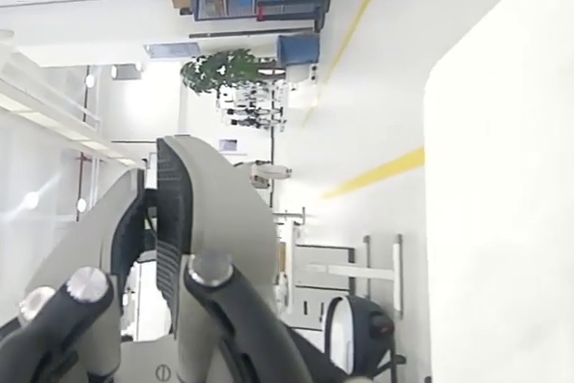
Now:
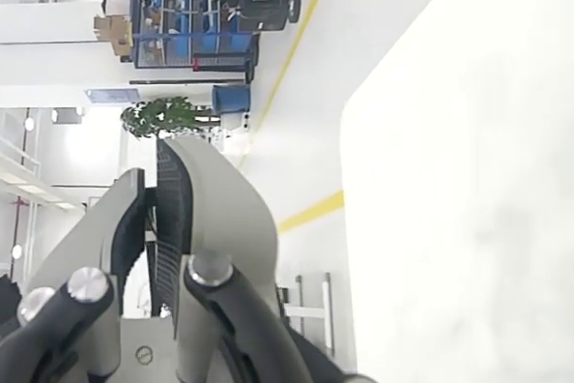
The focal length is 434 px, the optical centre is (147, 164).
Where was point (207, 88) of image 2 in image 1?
[272, 39]
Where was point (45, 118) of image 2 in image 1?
[105, 75]
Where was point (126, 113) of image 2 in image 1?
[186, 68]
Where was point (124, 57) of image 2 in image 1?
[183, 9]
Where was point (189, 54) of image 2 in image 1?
[253, 3]
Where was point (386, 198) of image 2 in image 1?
[474, 175]
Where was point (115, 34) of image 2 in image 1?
out of view
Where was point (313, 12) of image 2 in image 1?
out of view
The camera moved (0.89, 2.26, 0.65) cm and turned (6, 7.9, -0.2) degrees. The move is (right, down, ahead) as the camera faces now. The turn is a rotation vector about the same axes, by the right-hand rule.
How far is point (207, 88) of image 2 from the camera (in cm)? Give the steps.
In image 1: (272, 39)
Lens distortion: small
Corrected for the turn = (272, 39) rotated by (-6, -7.9, 0.2) degrees = (207, 90)
Parallax in y = 90 - 88 = 2 px, too small to triangulate
Estimated depth ≈ 578.2 cm
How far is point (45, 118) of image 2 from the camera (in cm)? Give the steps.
In image 1: (105, 75)
Lens distortion: small
Corrected for the turn = (105, 75) rotated by (-6, -7.9, 0.2) degrees = (45, 120)
Parallax in y = 120 - 118 = 2 px, too small to triangulate
Estimated depth ≈ 782.0 cm
